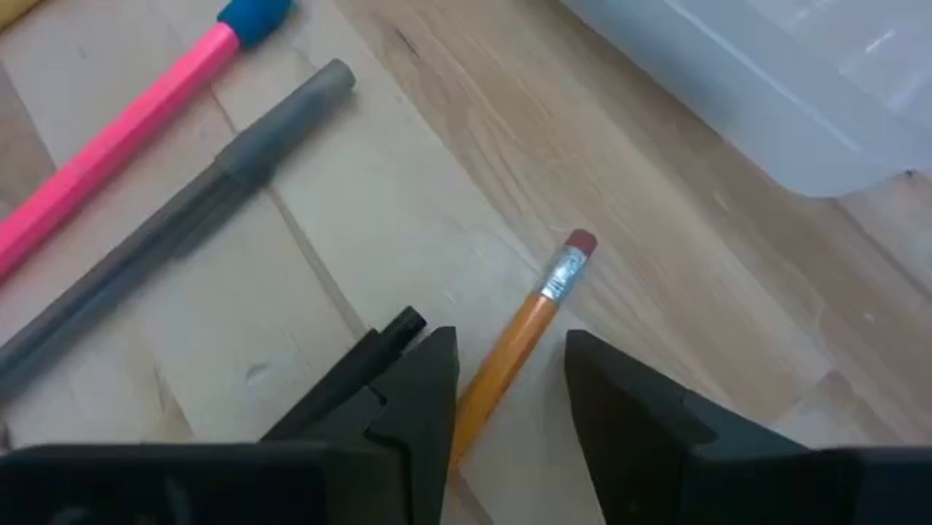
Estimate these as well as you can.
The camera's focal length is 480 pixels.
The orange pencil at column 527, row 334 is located 0.2 inches from the end effector's fingertips.
